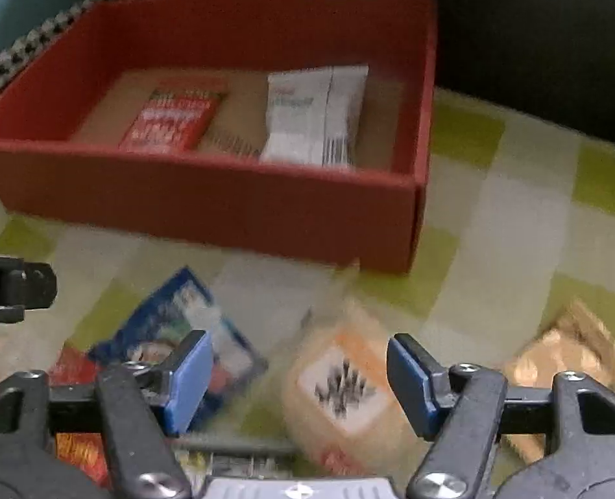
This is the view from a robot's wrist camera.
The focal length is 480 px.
Quick one: depth of the white packet at [316, 114]?

The z-distance from the camera to the white packet at [316, 114] is 11.4 inches.

Guess how far pixel [605, 493] is from the lens.

Pixel [605, 493] appears at a camera distance of 2.0 inches.

Tell me how much more distant pixel [601, 226] is than the pale labelled packet at [346, 390].

Measured from the camera, pixel [601, 226] sits behind the pale labelled packet at [346, 390] by 2.9 inches.

How far from the camera would you say the red snack packet at [174, 118] is?

The red snack packet at [174, 118] lies at roughly 12.5 inches from the camera.

Tell me the distance between pixel [601, 226] and pixel [203, 245].

Measured in 3D, the distance from pixel [601, 226] to pixel [203, 245] is 9.2 inches.

Does the red box at [197, 202] or pixel [110, 46] sit farther from the camera?

Between pixel [110, 46] and the red box at [197, 202], the one that lies farther from the camera is pixel [110, 46].

Can you tell if the brown packet at [569, 351] is closer to the camera than pixel [29, 129]?

yes

nearer the camera? pixel [203, 245] or pixel [313, 188]

Between pixel [203, 245] and pixel [313, 188], the one closer to the camera is pixel [313, 188].

